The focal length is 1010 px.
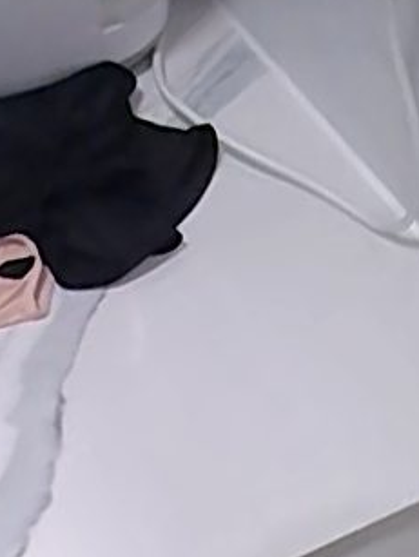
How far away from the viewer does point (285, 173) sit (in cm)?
71.5

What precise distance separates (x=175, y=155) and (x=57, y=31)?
0.118 meters

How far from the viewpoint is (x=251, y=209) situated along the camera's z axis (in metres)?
0.691

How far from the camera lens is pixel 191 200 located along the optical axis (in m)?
0.688

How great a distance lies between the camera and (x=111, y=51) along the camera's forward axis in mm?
731

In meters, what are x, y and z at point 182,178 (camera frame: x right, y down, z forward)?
(-0.019, -0.068, 0.692)

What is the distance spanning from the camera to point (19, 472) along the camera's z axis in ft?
1.821

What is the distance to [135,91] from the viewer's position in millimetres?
744

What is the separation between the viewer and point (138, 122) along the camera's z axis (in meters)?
0.732

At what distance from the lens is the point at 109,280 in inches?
25.30

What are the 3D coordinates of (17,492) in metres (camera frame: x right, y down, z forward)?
(-0.106, 0.119, 0.548)

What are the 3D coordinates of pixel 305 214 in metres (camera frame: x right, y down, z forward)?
(0.064, -0.042, 0.690)

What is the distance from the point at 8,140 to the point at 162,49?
190 mm

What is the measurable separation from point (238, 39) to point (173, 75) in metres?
0.067

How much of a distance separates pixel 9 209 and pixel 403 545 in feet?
1.022

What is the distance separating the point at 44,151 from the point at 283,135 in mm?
179

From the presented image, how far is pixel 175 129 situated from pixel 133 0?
0.309 ft

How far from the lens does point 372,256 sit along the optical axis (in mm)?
676
